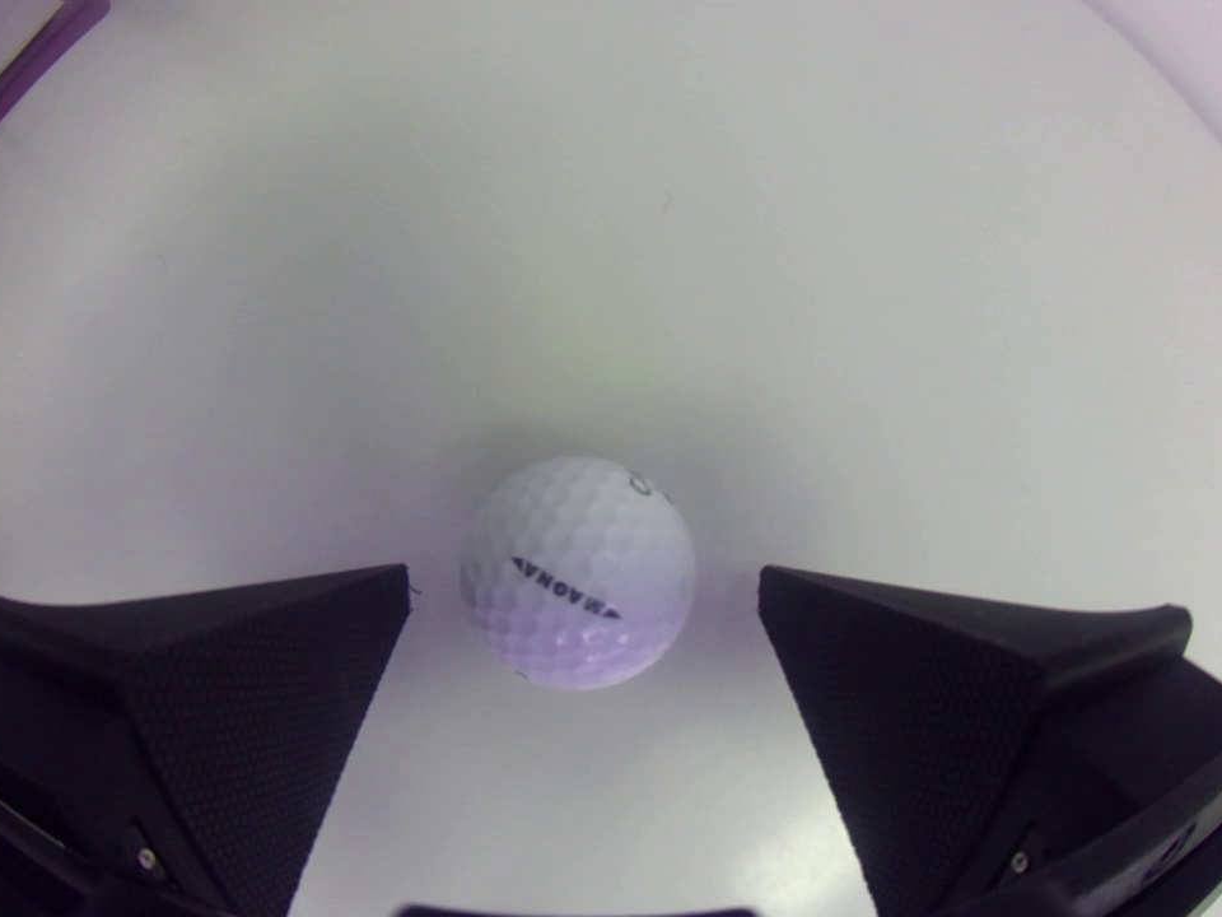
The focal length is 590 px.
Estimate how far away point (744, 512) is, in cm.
13.0
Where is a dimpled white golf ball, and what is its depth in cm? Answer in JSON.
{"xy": [578, 575], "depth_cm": 9.5}
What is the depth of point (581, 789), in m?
0.11
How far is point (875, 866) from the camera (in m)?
0.06
